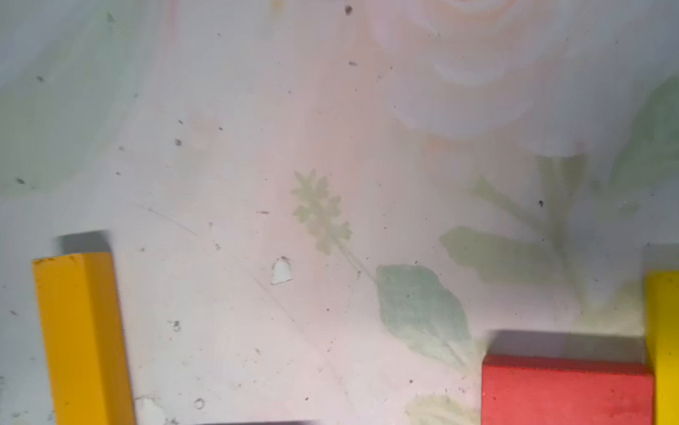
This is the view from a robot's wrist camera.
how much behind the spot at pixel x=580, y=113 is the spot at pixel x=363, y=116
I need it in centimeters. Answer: 3.6 cm.
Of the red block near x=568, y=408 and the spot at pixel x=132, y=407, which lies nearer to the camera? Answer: The red block near x=568, y=408.
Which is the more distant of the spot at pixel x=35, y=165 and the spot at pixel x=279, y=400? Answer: The spot at pixel x=35, y=165.
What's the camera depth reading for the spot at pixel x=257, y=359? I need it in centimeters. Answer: 19.9 cm.
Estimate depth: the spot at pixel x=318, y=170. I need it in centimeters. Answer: 19.1 cm.
